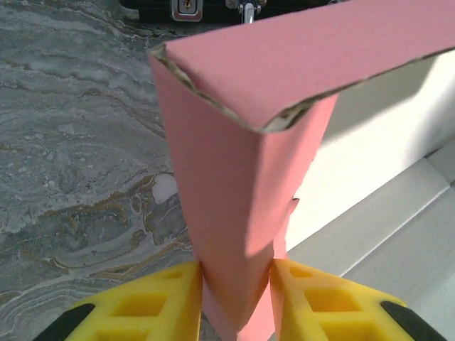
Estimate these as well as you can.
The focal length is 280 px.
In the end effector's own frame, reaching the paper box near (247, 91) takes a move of 2 millimetres right, 63 millimetres up and 19 millimetres back.
